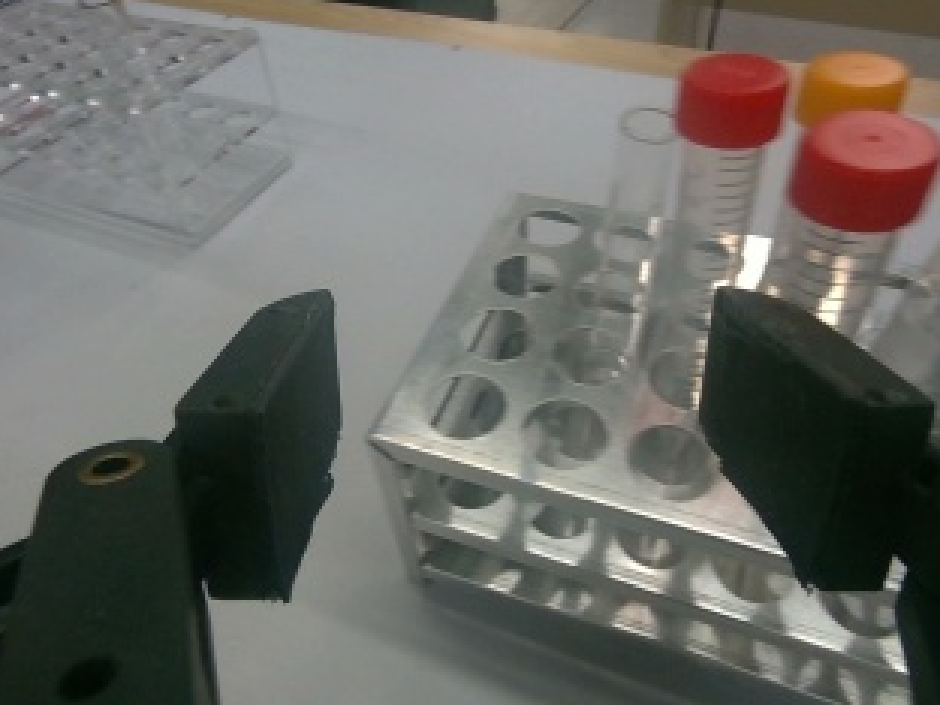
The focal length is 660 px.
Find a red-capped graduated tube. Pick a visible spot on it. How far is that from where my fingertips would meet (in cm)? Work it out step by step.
Where the fingertips would meet: at (527, 381), depth: about 11.2 cm
Red-capped graduated tube: at (869, 155), depth: about 10.2 cm
Forward = object depth - fingertip depth = 10.2 - 11.2 = -1.0 cm
Right of the fingertips: about 5.3 cm
Down from the fingertips: about -3.6 cm
Straight-line distance = sqrt(forward^2 + right^2 + down^2) = sqrt((-1.0)^2 + 5.3^2 + (-3.6)^2) = 6.5 cm
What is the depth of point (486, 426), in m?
0.15
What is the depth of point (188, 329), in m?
0.28
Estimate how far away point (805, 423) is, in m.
0.08
